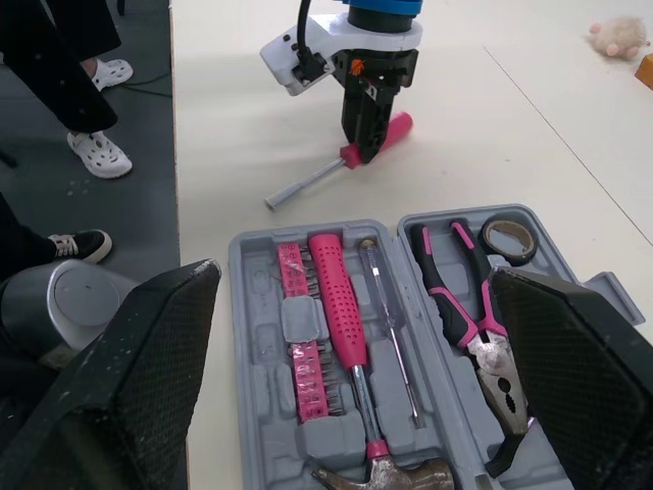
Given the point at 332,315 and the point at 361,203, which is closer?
the point at 332,315

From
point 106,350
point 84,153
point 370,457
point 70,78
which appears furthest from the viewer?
point 84,153

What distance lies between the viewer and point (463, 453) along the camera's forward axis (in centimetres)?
21.8

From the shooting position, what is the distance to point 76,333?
12.57 inches

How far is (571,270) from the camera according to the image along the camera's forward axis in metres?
0.315

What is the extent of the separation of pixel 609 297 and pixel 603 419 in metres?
0.253

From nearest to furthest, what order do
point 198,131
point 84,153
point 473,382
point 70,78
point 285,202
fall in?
point 473,382 < point 285,202 < point 198,131 < point 70,78 < point 84,153

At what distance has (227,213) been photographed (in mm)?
335

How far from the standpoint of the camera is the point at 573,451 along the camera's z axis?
70mm

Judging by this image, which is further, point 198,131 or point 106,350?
point 198,131

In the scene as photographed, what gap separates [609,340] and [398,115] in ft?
1.177

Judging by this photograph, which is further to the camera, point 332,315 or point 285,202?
point 285,202

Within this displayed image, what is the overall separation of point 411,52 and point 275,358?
23.9 centimetres

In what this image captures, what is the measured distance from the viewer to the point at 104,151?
1.253m

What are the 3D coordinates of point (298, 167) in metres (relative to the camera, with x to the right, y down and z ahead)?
(-0.027, -0.075, 0.369)

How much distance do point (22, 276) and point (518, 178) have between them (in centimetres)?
44.8

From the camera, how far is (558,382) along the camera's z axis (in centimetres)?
7.3

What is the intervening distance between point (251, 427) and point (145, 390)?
17.8 centimetres

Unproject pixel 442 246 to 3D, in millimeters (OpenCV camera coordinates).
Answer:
(90, -2, 310)

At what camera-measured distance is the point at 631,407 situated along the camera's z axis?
0.189 feet

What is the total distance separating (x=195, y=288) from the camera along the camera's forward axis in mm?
85

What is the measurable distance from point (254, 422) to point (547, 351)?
7.42 inches

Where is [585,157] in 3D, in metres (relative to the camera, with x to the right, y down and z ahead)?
(0.262, -0.093, 0.399)
